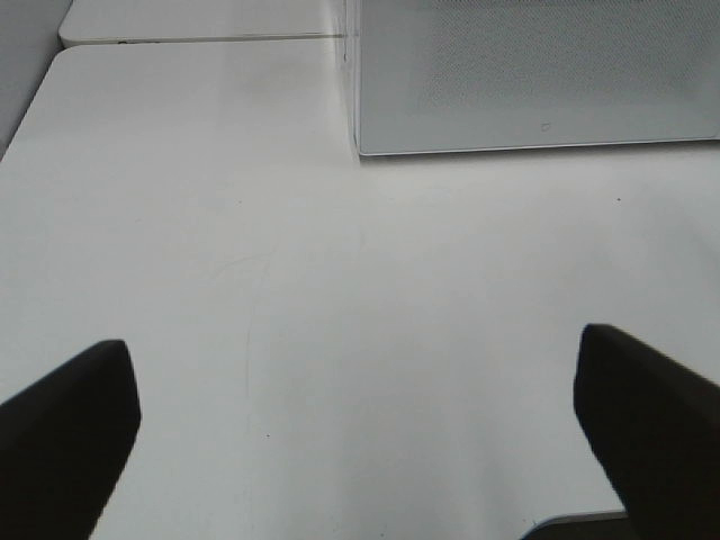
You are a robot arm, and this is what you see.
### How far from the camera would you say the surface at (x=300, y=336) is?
approximately 41.9 cm

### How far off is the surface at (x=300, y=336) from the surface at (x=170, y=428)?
approximately 10.8 cm

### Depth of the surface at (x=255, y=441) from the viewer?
approximately 36.9 cm

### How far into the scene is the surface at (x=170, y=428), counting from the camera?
approximately 37.5 cm

